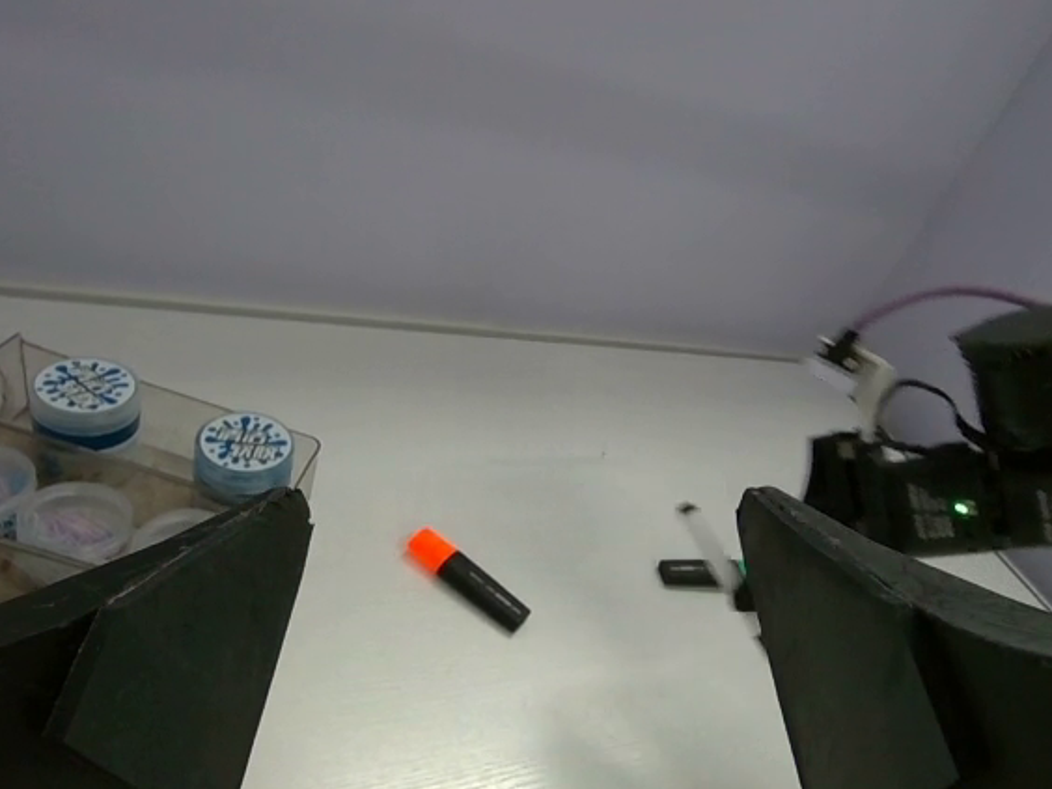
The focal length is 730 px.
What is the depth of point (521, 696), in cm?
49.8
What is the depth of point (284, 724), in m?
0.434
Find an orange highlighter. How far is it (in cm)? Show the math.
Position in the image: (435, 554)
Opposite edges: (412, 536), (521, 621)
Apparent span = sqrt((521 - 412)**2 + (621 - 536)**2) = 138 px
Real span ~ 10.5 cm
Depth = focal length * real span / apparent span = 730 * 10.5 / 138 = 55.5 cm
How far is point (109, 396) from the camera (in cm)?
48.5
